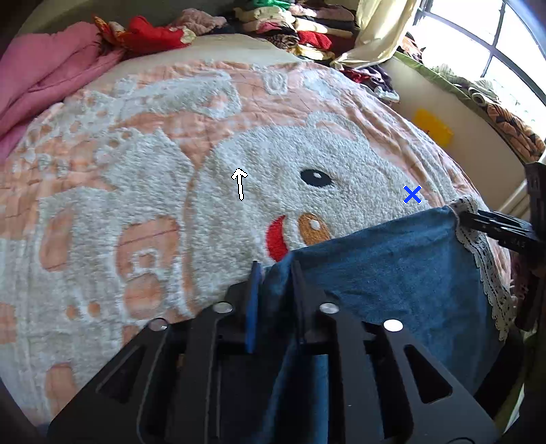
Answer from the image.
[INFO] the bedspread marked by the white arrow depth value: 17.2 cm
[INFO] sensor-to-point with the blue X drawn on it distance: 19.8 cm
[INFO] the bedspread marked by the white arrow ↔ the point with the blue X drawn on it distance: 18.8 cm
